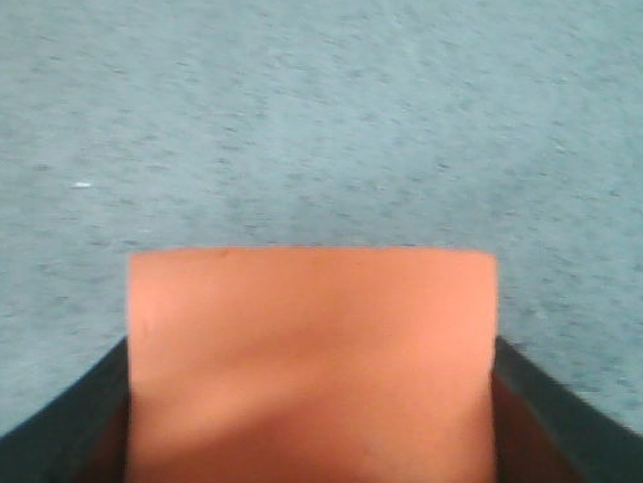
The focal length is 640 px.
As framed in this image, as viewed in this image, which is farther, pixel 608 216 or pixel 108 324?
pixel 608 216

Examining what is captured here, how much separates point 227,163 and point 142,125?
0.040 metres

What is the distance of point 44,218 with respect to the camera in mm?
249

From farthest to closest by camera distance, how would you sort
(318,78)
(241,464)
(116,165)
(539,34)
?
1. (539,34)
2. (318,78)
3. (116,165)
4. (241,464)

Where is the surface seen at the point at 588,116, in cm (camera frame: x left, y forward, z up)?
(-12.0, 29.0, 5.6)

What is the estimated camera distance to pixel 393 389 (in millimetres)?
98

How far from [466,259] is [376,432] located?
1.19 inches

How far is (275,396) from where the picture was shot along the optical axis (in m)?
0.096

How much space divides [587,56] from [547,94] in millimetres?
32

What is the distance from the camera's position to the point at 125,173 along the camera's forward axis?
0.259m

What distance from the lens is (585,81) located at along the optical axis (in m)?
0.297

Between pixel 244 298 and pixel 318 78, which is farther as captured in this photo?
pixel 318 78

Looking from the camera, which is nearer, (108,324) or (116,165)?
(108,324)

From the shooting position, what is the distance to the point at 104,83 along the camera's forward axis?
0.273m

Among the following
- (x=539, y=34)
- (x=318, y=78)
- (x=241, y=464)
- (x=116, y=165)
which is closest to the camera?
(x=241, y=464)

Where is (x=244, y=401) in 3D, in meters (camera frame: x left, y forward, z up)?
(0.011, 0.095, -0.024)

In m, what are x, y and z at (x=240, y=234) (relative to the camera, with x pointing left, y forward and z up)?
(0.033, 0.255, 0.003)

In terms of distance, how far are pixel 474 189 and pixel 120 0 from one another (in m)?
0.180

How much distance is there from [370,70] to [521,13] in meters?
0.083

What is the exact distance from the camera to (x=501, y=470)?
9.6 centimetres

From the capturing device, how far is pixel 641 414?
244mm

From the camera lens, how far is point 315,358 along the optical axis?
0.097 metres

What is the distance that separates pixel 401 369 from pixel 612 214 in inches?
8.25
